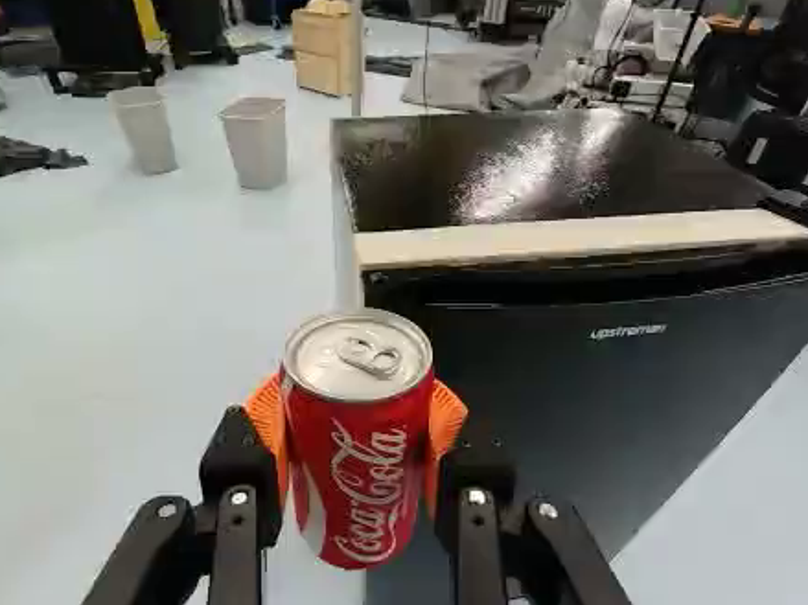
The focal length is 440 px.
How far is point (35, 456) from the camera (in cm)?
106.5
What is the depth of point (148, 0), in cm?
425.9
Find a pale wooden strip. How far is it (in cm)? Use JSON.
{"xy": [551, 239], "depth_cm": 40.1}
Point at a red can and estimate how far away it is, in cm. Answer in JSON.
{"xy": [357, 368], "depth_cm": 16.6}
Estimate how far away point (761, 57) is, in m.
2.032
